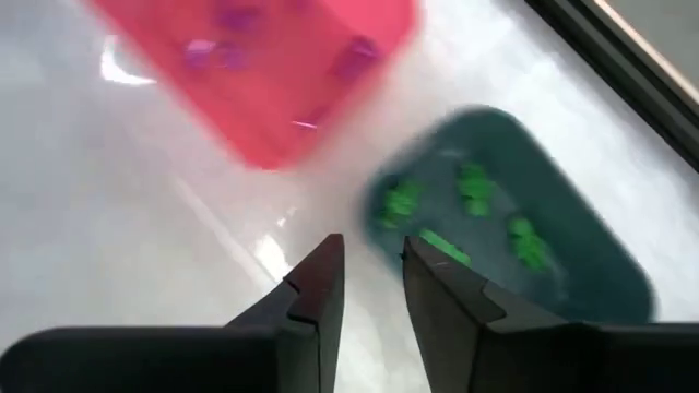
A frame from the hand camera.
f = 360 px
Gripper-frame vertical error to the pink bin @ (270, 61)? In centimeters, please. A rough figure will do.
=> up: 6
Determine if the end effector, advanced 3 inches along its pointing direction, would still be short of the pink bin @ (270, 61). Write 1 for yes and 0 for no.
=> 1
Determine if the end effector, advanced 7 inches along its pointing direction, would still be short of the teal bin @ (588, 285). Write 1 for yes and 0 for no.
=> 0
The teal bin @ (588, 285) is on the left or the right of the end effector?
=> right
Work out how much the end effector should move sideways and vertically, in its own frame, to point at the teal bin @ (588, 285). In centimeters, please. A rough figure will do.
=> right: 13, down: 7
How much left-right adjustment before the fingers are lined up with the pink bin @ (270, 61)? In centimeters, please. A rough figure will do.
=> left: 6
